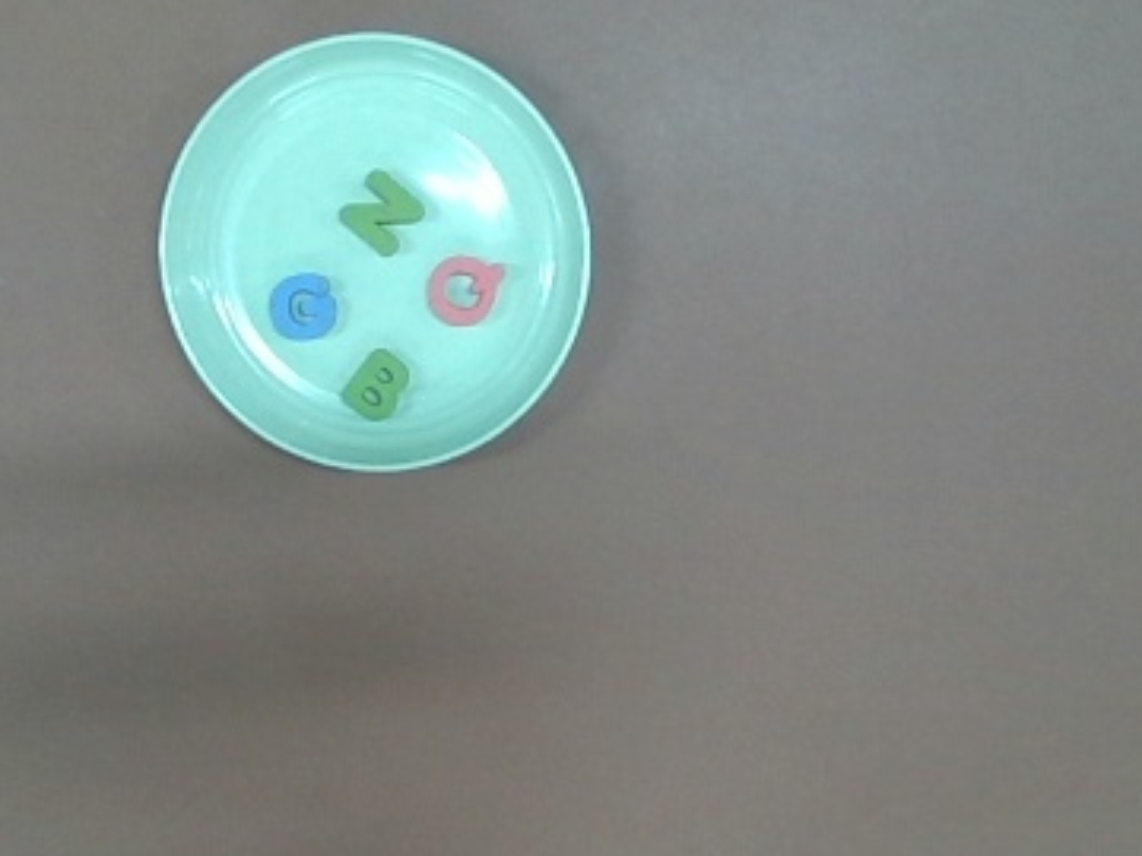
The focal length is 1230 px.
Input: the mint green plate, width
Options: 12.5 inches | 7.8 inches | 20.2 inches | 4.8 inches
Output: 7.8 inches
